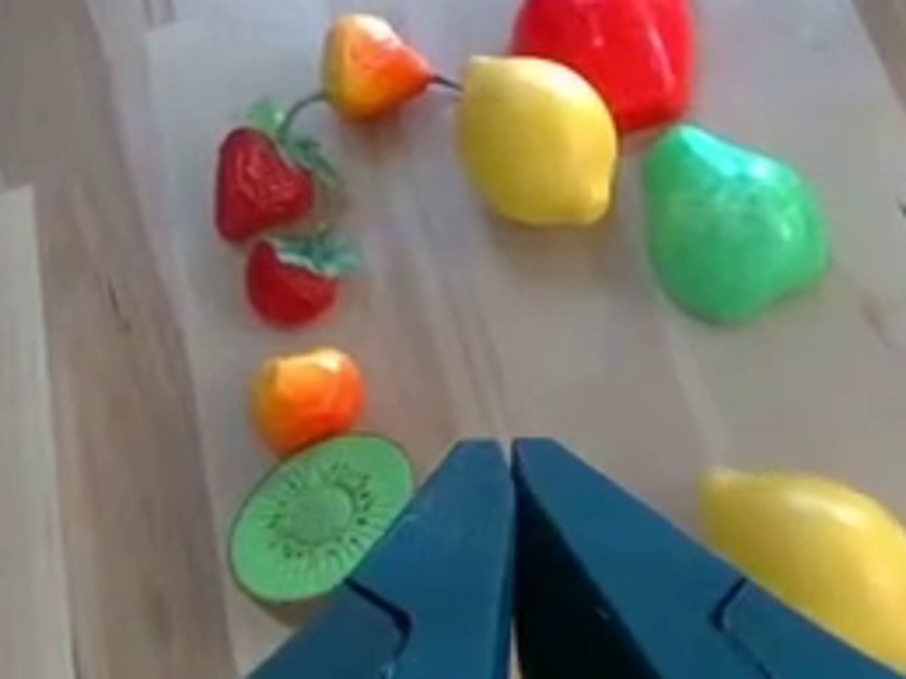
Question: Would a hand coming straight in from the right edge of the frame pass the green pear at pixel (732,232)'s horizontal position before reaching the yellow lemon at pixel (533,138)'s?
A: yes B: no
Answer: A

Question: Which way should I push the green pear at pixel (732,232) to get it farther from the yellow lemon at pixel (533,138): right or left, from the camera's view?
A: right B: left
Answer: A

